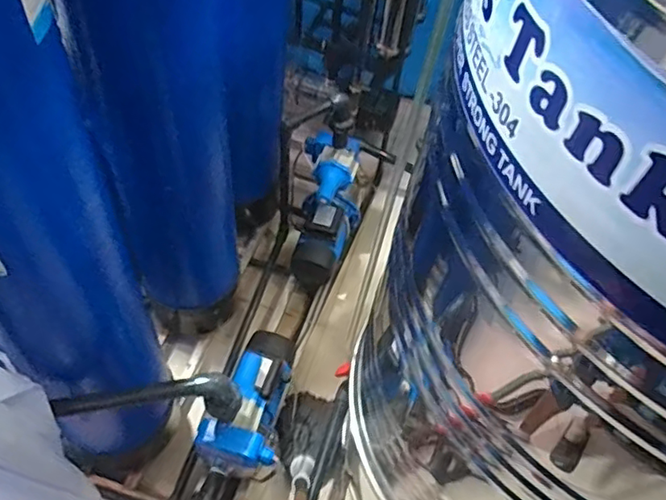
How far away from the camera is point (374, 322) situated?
106.9 centimetres

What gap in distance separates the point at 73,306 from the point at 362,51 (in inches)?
48.97

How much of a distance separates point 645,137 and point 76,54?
0.91 metres

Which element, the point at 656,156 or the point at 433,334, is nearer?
the point at 656,156

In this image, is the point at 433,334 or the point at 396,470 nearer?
the point at 433,334

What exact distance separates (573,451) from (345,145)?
1.03 metres

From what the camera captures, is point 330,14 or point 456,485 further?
point 330,14

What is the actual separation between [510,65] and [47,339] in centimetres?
79.1

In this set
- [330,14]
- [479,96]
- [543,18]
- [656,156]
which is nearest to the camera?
[656,156]

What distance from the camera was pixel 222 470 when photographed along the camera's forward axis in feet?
4.24

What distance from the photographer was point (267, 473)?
132.1 centimetres

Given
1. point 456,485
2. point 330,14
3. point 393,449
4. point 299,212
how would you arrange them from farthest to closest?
point 330,14, point 299,212, point 393,449, point 456,485

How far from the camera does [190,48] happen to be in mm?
1024

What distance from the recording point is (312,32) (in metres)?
1.98

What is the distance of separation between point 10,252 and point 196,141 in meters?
0.47

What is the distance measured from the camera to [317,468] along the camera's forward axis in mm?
1369

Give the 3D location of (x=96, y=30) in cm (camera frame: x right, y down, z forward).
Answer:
(-38.8, -35.9, 94.8)

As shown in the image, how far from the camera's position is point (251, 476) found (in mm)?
1335

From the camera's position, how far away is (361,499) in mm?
1491

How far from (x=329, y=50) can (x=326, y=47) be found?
0.04 m

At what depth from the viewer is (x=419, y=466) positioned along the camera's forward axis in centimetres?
107.3

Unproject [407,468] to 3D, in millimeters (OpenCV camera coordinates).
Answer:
(142, 419, 1115)

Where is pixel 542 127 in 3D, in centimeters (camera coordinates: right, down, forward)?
(15.1, -8.8, 41.9)
